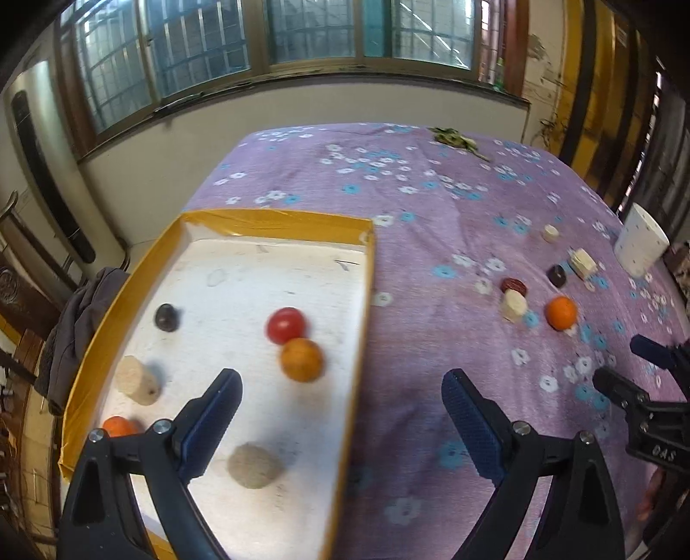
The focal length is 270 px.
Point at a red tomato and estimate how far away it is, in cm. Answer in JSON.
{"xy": [286, 325], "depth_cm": 19.3}
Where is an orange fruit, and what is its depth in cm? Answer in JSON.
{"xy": [302, 360], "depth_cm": 17.4}
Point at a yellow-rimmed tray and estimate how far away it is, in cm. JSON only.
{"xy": [276, 221], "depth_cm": 26.3}
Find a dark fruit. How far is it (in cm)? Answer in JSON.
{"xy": [167, 318], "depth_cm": 20.4}
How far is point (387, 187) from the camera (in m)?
0.358
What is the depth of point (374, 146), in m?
0.462
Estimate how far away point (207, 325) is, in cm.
21.9
